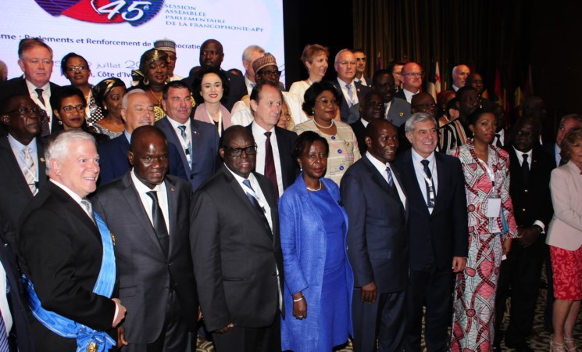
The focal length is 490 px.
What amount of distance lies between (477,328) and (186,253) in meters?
2.25

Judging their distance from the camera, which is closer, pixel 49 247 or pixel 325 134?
pixel 49 247

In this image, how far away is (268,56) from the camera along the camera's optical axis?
4.93 meters

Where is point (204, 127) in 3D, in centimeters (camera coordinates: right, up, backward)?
(-69, 39, -390)

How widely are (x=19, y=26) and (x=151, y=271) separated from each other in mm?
4219

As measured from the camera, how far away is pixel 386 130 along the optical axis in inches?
131

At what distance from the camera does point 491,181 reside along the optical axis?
365 cm

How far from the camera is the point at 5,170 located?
9.85ft

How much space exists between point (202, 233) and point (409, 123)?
178 cm

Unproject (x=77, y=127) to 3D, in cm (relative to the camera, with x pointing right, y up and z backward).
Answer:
(-160, 36, -367)

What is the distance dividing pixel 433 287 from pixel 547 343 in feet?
4.42

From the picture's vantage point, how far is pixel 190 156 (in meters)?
3.78

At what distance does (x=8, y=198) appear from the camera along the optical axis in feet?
9.71

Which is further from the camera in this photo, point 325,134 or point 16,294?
point 325,134

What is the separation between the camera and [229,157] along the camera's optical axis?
2.93m

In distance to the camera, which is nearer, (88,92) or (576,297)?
(576,297)

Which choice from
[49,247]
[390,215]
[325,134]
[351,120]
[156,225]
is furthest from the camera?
[351,120]

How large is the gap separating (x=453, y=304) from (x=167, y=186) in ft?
8.51

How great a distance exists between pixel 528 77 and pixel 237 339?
10.6 m

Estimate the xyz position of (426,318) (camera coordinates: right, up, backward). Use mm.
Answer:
(1009, -1064, -3650)

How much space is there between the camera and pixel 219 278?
276cm

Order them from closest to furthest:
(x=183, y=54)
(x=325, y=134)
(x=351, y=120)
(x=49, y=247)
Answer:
(x=49, y=247)
(x=325, y=134)
(x=351, y=120)
(x=183, y=54)

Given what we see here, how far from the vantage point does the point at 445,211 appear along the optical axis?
3.50m
